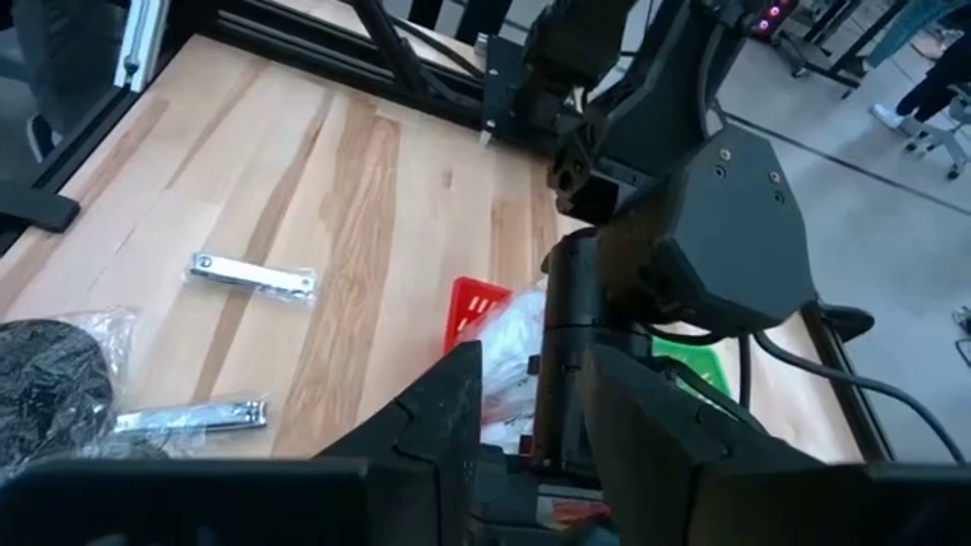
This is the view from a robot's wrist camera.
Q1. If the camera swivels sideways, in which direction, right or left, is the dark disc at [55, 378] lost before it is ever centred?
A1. Right.

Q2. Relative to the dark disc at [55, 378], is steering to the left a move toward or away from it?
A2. Toward.

